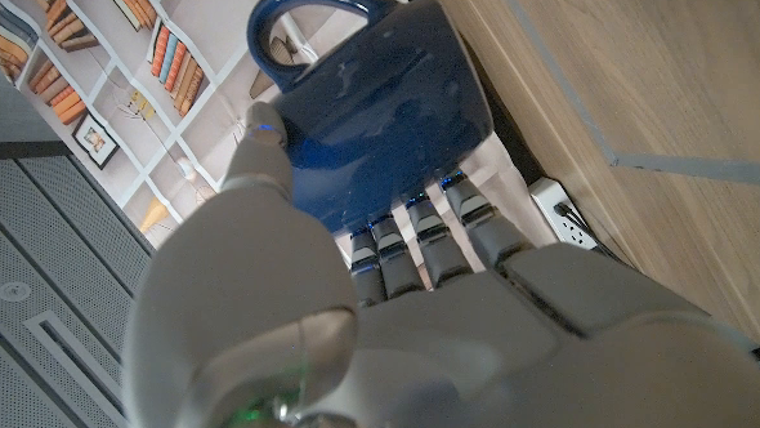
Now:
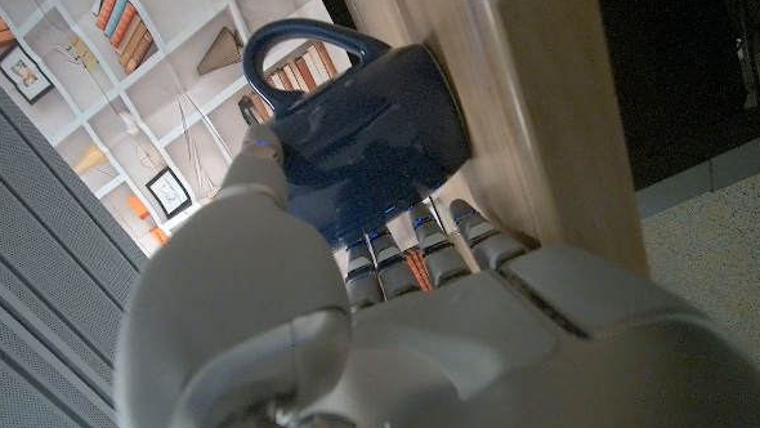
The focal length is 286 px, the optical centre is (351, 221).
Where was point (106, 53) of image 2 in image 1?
[161, 100]
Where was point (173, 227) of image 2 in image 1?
hidden
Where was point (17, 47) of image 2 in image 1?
[88, 115]
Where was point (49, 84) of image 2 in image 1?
[115, 145]
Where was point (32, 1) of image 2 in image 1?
[98, 66]
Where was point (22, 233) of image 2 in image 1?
[110, 303]
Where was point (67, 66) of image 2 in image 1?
[129, 122]
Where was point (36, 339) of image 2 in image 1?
[119, 413]
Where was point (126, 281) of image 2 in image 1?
hidden
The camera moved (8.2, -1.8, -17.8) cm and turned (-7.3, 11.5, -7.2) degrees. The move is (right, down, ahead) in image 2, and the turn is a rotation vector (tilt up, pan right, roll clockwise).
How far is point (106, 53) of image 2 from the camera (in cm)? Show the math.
Match in image 1: (161, 100)
Lens distortion: small, but non-square pixels can throw off triangulation
Depth ≈ 71.3 cm
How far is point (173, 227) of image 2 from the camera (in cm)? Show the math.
Match in image 1: hidden, so can't triangulate
Depth ≈ 86.3 cm
